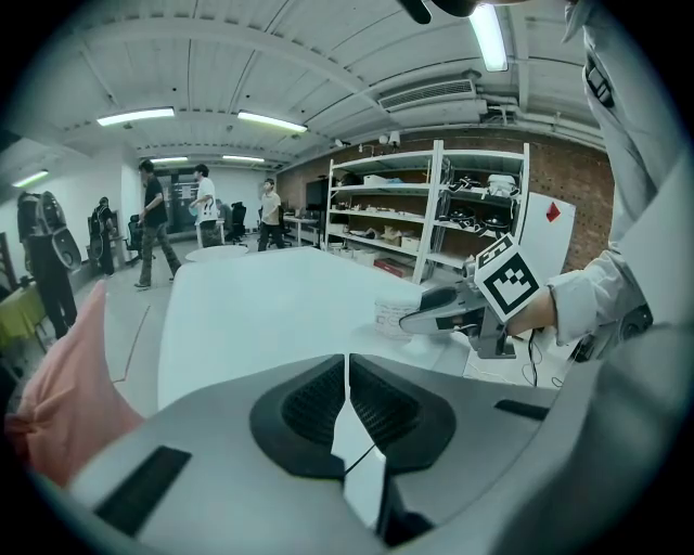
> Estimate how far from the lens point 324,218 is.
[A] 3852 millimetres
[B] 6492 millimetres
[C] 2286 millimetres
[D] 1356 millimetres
A
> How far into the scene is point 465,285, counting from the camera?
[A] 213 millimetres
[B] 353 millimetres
A
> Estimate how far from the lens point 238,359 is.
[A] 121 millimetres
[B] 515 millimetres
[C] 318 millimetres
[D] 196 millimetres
D
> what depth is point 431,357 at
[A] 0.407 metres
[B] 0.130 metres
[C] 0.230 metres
C
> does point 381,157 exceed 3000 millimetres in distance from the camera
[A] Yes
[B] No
B
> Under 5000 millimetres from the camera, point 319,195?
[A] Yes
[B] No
A
